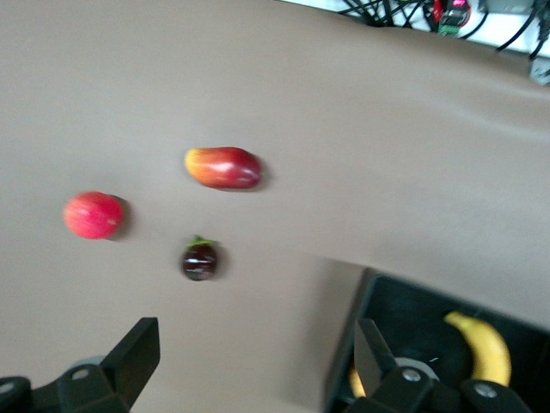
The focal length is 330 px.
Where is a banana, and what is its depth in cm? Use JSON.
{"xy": [485, 342], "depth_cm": 48.5}
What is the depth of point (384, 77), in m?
0.523
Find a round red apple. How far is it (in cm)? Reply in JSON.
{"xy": [92, 214], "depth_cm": 50.7}
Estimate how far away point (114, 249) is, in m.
0.571
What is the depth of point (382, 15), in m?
0.511
